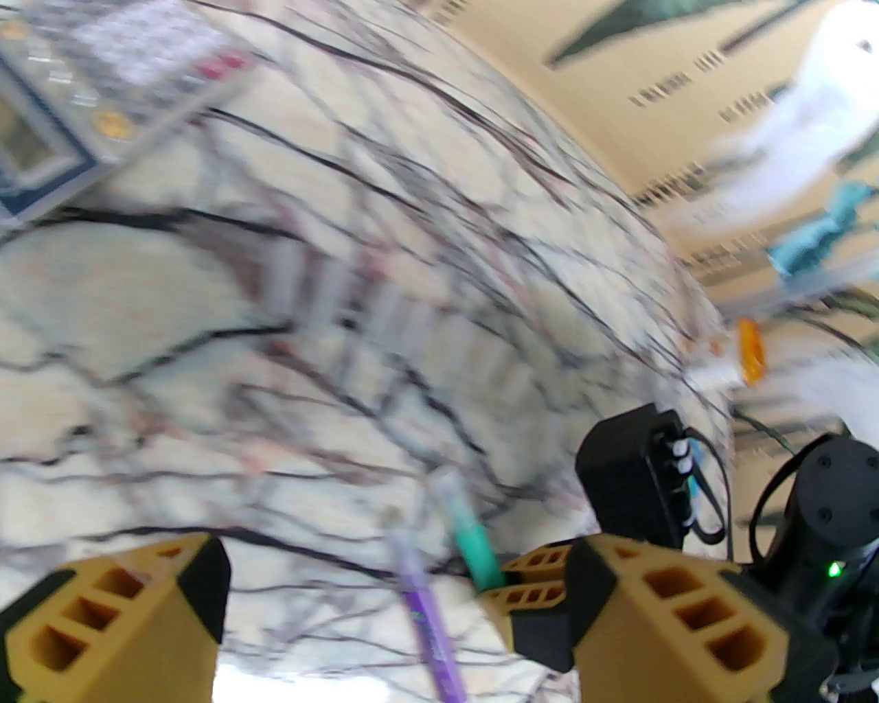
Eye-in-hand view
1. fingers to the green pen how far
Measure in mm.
Roughly 154 mm.
